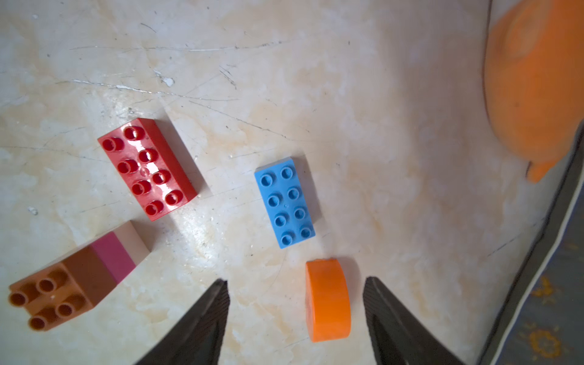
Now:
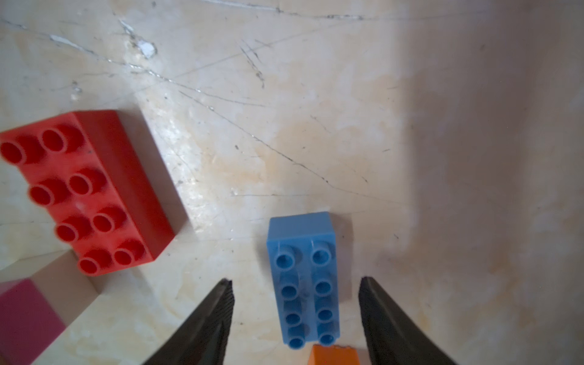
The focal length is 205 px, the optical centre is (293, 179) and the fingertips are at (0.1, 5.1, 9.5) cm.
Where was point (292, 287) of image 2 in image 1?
[274, 198]
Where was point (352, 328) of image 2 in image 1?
[330, 242]
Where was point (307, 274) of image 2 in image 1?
[282, 189]
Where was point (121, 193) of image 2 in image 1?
[166, 161]
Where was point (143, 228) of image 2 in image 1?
[180, 182]
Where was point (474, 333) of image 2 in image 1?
[416, 227]
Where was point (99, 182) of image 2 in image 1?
[155, 154]
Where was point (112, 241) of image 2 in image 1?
[164, 191]
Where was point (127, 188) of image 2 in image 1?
[168, 159]
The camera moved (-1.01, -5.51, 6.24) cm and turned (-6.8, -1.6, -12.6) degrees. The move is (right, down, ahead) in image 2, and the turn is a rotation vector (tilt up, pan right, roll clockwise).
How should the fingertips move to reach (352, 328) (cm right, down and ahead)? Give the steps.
Same point in image 1: (330, 242)
Lens distortion: small
With the camera's turn undone = (330, 242) rotated by (6.8, 1.6, 12.6) degrees = (323, 224)
Parallax in y = 224 - 328 = -104 px
Pixels from centre = 224 - 179 = 45 px
Depth = (focal length * move down - pixels from centre * move ahead) / parallax = (205 * (-5.51) - 45 * 6.24) / (-104) = (-1129.55 - 280.8) / (-104) = -1410.35 / (-104) = 13.6 cm
Right of the camera ≈ 3.9 cm
Down from the camera ≈ 9.3 cm
Offset = (right, down, depth) - fingertips = (3.9, 9.3, 13.6) - (0.1, 5.1, 9.5) = (3.8, 4.2, 4.1) cm
Between the fingers? no
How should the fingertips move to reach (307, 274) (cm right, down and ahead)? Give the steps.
Same point in image 1: (282, 189)
Lens distortion: small
With the camera's turn undone = (282, 189) rotated by (6.8, 1.6, 12.6) degrees = (288, 163)
Parallax in y = 163 - 274 = -111 px
Pixels from centre = 163 - 179 = -16 px
Depth = (focal length * move down - pixels from centre * move ahead) / parallax = (205 * (-5.51) - (-16) * 6.24) / (-111) = (-1129.55 - (-99.84)) / (-111) = -1029.71 / (-111) = 9.3 cm
Right of the camera ≈ 0.6 cm
Down from the camera ≈ 4.0 cm
Offset = (right, down, depth) - fingertips = (0.6, 4.0, 9.3) - (0.1, 5.1, 9.5) = (0.5, -1.1, -0.2) cm
Between the fingers? maybe
